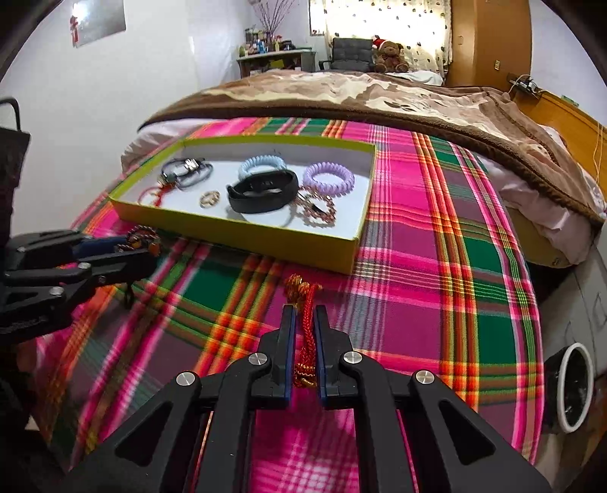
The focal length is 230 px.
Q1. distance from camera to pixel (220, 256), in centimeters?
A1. The camera is 17.7 cm from pixel (220, 256).

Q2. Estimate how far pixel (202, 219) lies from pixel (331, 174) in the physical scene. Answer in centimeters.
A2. Roughly 14.5 cm in a straight line.

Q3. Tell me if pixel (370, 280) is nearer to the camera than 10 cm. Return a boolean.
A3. False

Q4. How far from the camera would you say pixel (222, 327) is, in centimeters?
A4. 13.7 cm, roughly.

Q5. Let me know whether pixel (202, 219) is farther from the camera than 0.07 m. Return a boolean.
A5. True

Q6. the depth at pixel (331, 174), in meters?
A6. Maybe 0.239 m.

